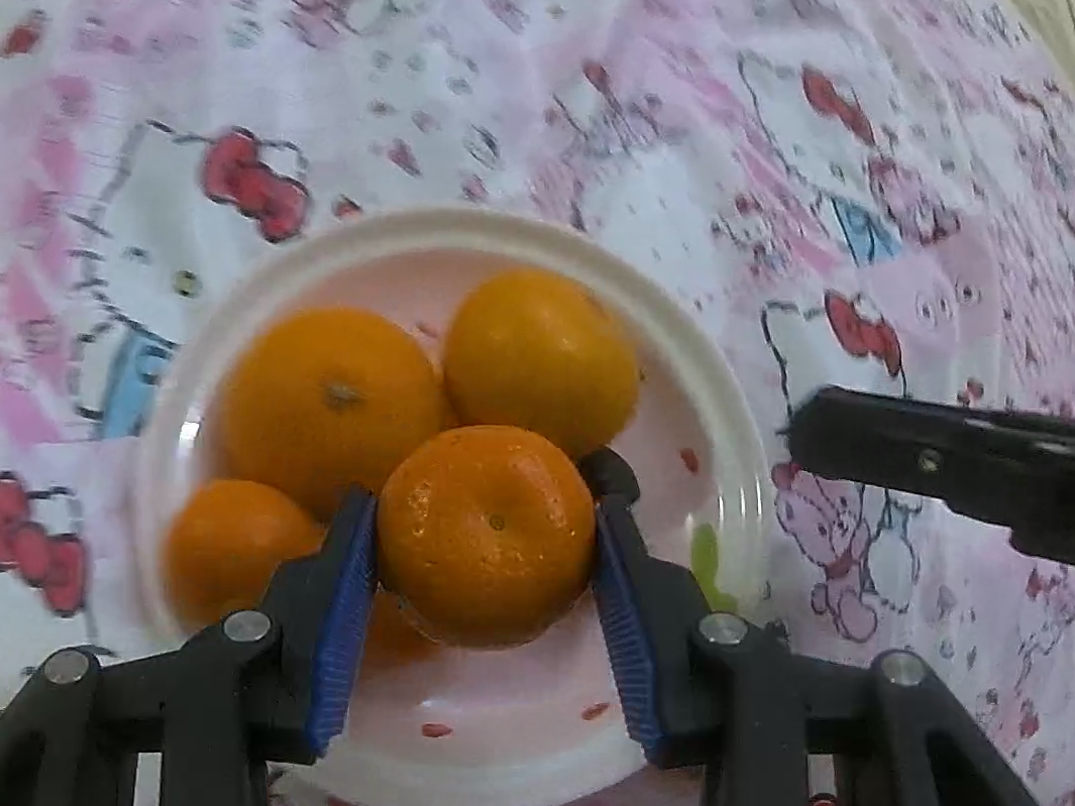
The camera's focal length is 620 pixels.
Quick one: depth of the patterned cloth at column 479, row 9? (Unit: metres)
approx. 0.285 metres
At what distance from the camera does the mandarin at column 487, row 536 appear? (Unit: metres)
approx. 0.101 metres
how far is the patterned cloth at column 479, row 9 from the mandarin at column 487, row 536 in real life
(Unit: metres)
approx. 0.277 metres
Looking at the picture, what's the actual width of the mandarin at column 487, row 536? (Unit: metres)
approx. 0.038 metres
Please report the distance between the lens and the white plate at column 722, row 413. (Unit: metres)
approx. 0.206 metres
